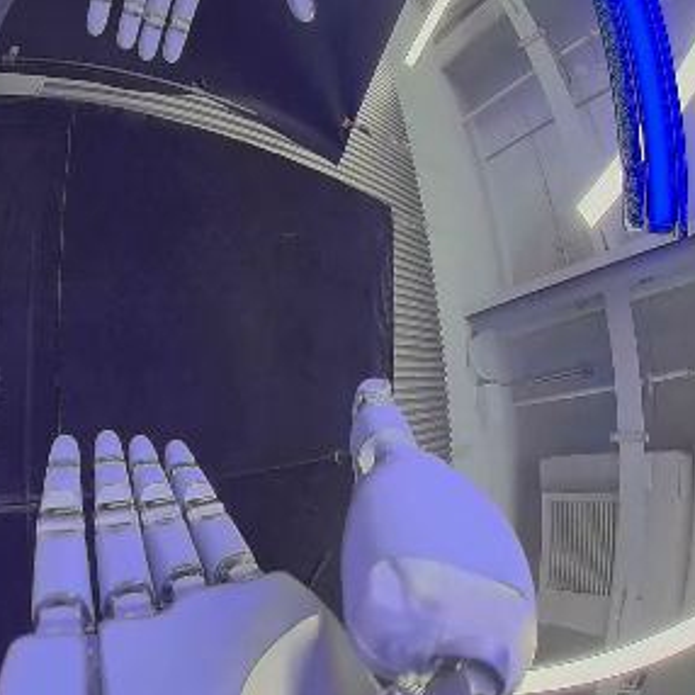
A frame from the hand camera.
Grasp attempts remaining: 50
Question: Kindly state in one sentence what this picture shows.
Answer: The picture shows a jointed robotic hand with its fingers extended in front of large dark panels in an indoor space.

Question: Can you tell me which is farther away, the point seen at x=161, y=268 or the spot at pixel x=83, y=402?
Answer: The point seen at x=161, y=268 is further.

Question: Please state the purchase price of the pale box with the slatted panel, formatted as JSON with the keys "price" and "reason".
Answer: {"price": null, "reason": "The purchase price cannot be determined from the photo."}

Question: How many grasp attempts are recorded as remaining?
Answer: There are 50 grasp attempts remaining.

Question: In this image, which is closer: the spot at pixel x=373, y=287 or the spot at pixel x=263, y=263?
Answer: I'd say the spot at pixel x=263, y=263.

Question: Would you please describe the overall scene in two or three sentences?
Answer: A pale, jointed robotic hand occupies the foreground, with large dark panels beyond its fingers and further pale fingertips visible at the top edge. To the right are light-coloured structures, bright strips of light, a box with a slatted panel and a vivid blue curved object. The view is strongly distorted, as if taken through a wide-angle lens.

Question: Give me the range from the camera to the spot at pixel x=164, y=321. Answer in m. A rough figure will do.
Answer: 0.72 m, roughly.

